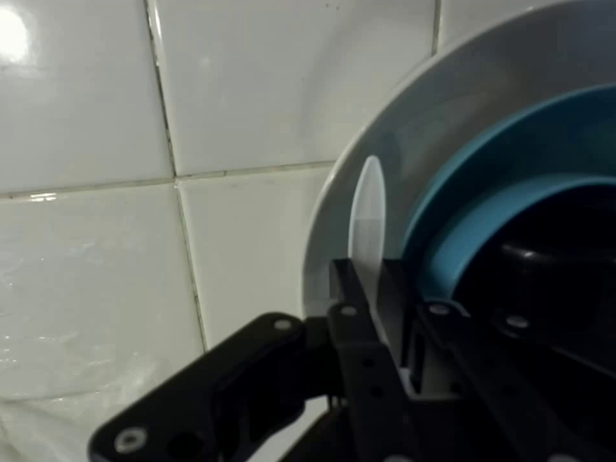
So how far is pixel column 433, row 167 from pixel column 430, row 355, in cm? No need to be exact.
About 11 centimeters.

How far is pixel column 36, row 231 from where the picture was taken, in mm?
Roughly 202 millimeters from the viewpoint.

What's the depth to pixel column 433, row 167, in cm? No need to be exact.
It's 21 centimeters away.

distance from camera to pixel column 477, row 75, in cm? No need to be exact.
Looks like 18 centimeters.

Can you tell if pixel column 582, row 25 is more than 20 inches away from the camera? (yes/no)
no

